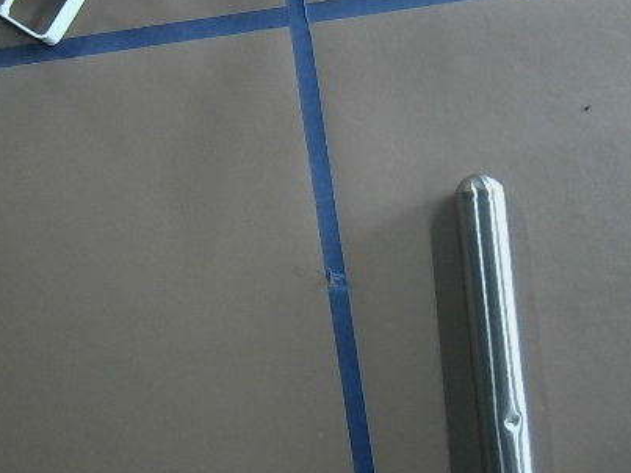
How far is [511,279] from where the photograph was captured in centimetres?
35.3

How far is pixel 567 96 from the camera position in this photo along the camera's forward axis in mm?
366

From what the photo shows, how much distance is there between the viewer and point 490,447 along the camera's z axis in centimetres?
35.0

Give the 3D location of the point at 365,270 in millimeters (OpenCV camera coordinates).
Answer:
(25, 17, 365)

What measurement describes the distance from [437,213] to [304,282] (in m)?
0.075

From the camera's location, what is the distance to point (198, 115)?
36.5 cm

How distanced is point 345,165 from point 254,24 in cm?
8.4

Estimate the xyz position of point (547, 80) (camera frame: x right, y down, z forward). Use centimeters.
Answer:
(11.6, -7.8, 36.6)

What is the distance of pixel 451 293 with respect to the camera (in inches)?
14.39

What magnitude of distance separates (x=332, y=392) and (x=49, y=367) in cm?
14.3

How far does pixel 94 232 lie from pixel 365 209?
136 millimetres

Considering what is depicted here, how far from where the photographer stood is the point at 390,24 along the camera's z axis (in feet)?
1.199

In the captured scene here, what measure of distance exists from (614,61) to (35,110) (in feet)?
0.955

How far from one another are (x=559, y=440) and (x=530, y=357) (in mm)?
45

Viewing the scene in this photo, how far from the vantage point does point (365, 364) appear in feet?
1.199

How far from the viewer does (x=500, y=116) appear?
1.199ft

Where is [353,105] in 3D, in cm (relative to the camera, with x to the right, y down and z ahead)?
(1.9, -6.5, 36.6)

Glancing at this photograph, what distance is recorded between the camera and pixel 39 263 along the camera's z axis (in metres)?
0.365
